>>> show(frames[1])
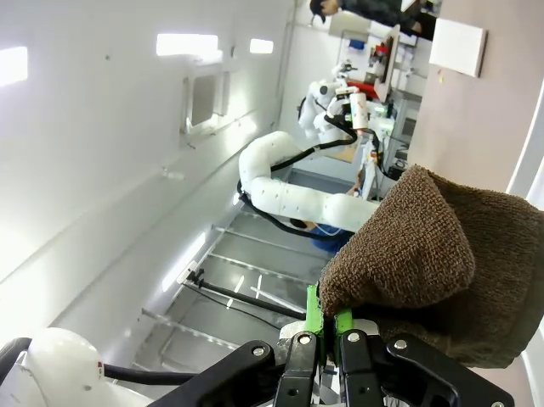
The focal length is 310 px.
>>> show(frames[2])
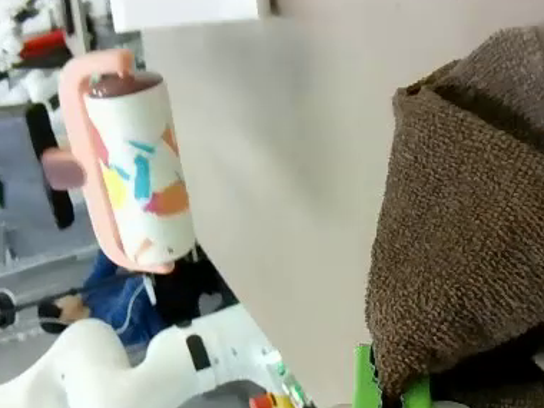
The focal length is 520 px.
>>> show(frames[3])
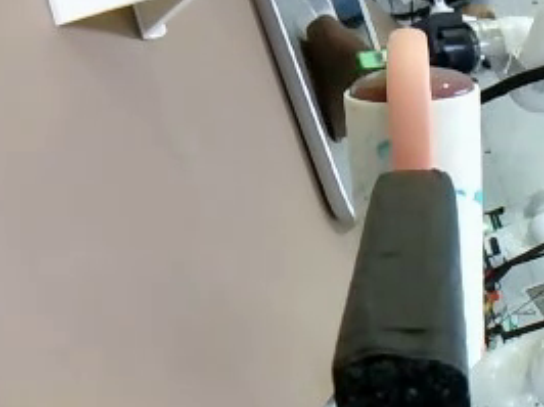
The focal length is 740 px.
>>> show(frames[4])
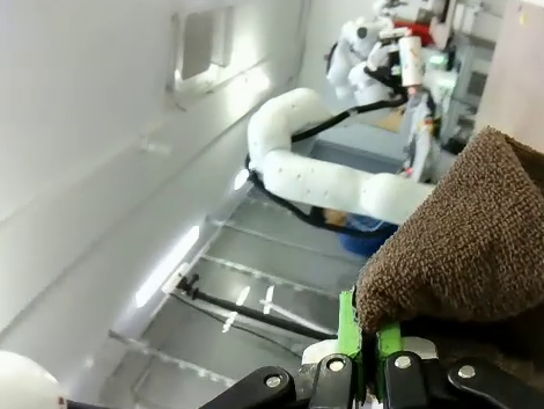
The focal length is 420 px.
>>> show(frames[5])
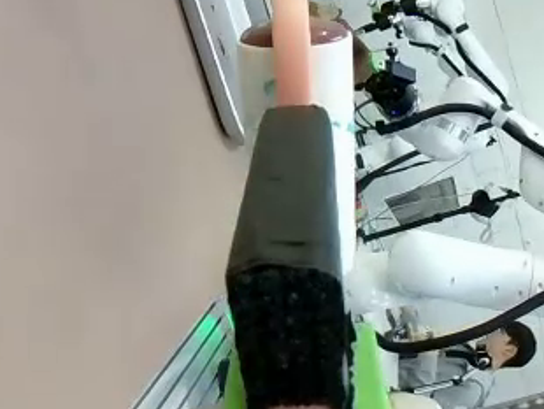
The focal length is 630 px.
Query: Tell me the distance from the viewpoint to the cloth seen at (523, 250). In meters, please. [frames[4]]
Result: 0.10 m.
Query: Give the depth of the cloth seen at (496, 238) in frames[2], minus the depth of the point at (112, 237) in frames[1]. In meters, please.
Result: -2.03 m.
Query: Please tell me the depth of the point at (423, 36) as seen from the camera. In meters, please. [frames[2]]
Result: 0.21 m.
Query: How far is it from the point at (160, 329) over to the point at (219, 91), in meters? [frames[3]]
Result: 0.30 m.
